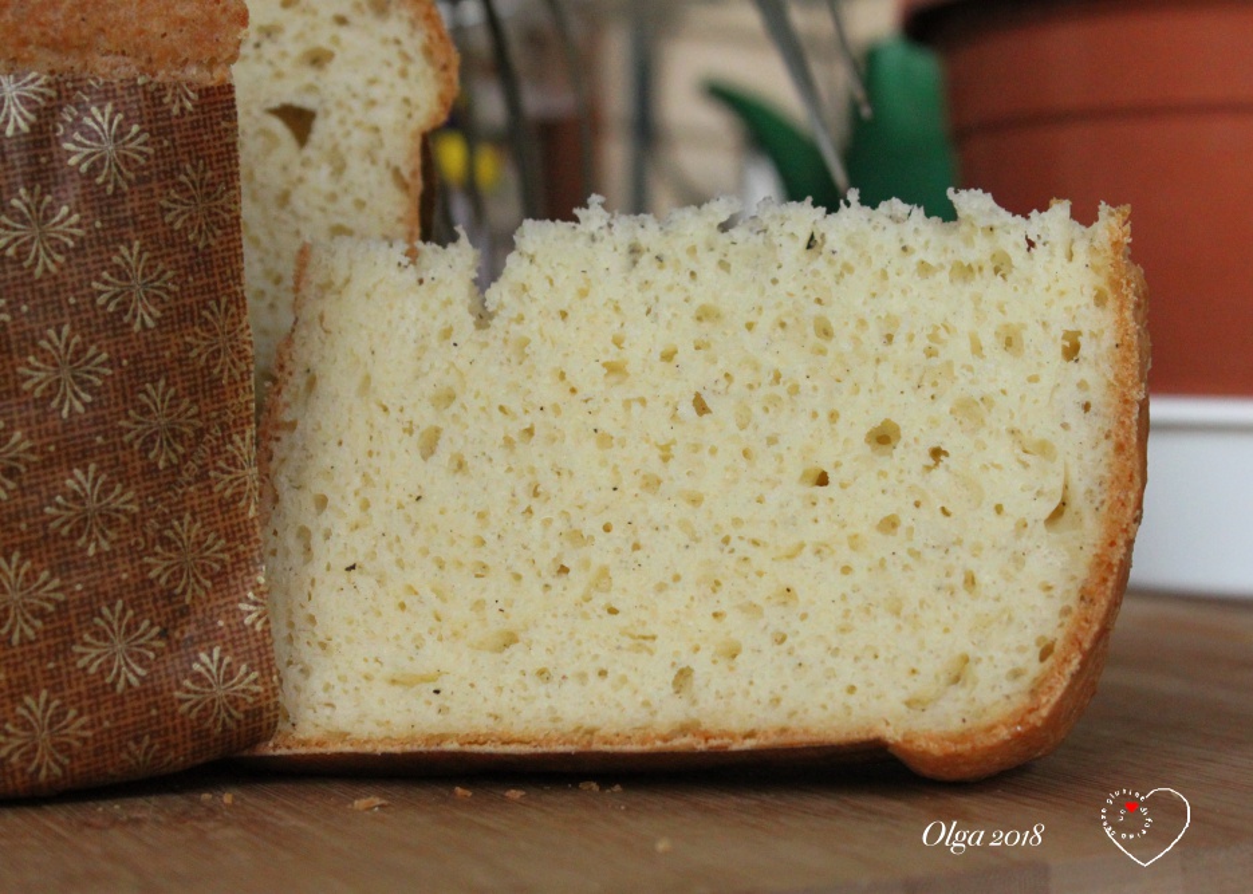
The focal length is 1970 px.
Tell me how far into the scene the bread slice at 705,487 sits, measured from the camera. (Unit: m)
0.29
